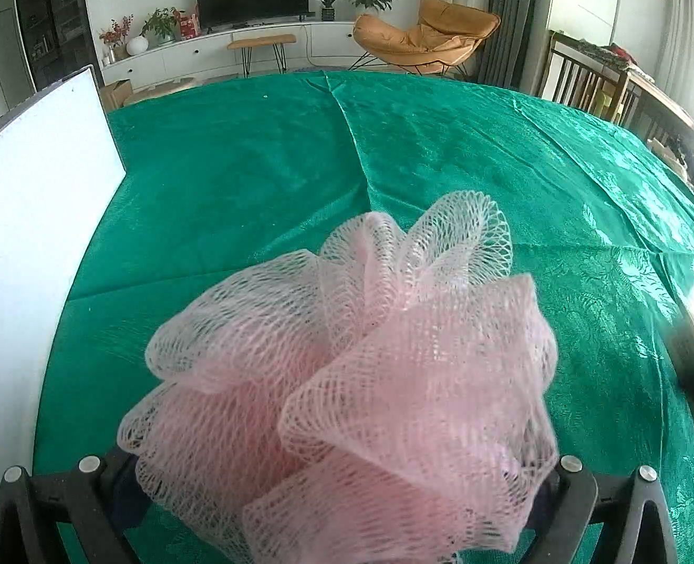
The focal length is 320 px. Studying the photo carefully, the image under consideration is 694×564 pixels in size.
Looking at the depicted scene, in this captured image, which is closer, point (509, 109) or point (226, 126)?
point (226, 126)

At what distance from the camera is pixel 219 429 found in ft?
0.24

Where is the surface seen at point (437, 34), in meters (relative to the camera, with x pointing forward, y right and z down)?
(1.358, 0.522, -1.373)

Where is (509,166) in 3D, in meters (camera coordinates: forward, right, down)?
(0.218, 0.127, -0.090)

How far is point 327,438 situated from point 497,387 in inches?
1.73

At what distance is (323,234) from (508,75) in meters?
2.49

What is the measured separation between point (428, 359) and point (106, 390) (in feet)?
0.41

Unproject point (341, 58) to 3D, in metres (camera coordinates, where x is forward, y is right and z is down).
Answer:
(2.039, -0.013, -1.708)

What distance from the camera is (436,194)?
0.606ft

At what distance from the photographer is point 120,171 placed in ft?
0.65

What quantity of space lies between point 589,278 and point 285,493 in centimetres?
18.6

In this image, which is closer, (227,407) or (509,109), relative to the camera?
(227,407)

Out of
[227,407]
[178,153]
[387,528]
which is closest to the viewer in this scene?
[387,528]

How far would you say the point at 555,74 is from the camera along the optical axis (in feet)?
4.85

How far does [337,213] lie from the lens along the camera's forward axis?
0.17 meters

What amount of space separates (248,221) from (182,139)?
0.476ft

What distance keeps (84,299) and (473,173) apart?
252 millimetres

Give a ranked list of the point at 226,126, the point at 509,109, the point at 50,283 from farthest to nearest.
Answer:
1. the point at 509,109
2. the point at 226,126
3. the point at 50,283

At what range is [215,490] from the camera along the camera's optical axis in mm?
67

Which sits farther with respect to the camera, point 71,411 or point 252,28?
point 252,28

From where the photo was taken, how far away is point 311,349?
0.283 ft

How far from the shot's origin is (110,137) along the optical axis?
178 mm

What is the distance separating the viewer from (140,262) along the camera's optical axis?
0.478 ft
